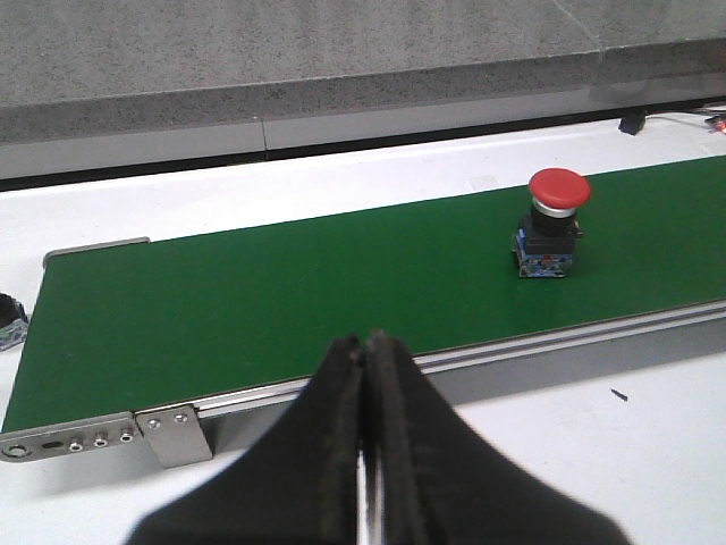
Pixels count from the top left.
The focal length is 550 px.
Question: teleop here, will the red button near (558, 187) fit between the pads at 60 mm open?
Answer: Yes

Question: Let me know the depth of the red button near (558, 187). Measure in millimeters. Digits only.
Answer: 357

